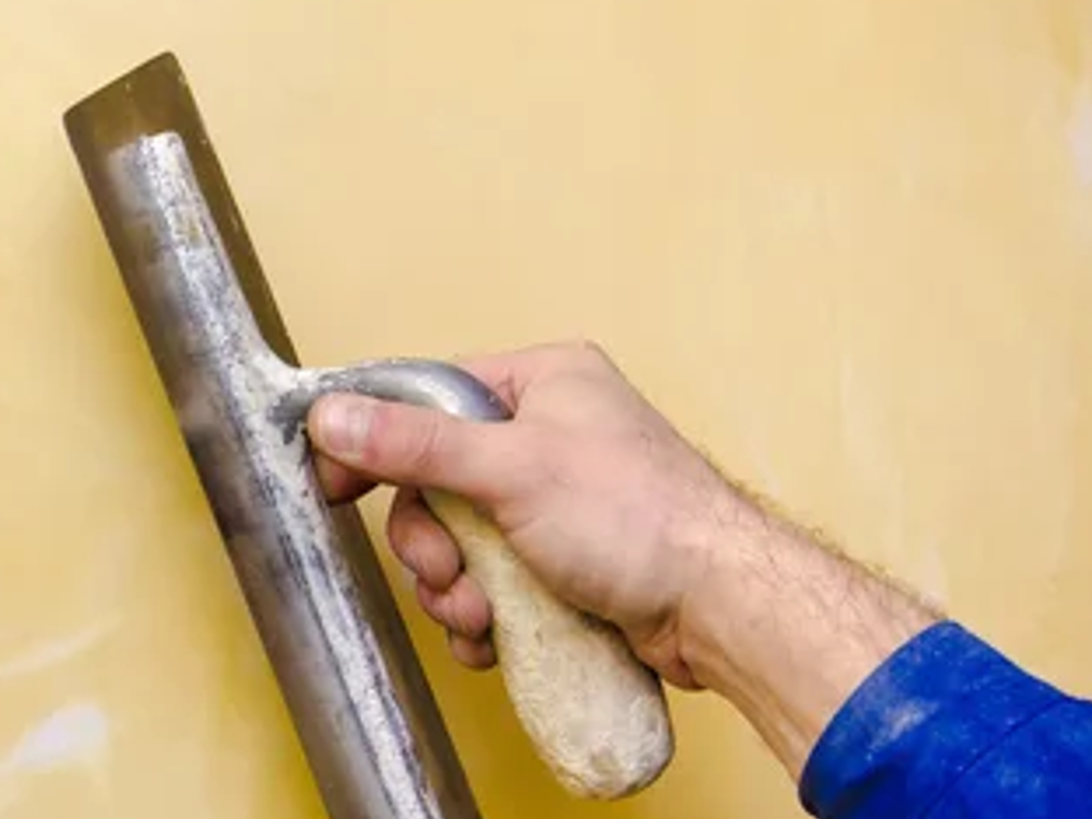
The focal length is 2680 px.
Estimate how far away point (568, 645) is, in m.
0.779
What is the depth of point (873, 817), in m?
0.741
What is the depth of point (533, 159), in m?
0.935
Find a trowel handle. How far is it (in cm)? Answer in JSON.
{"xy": [537, 624], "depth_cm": 78.4}
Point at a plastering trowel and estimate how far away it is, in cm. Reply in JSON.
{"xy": [330, 547], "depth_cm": 80.4}
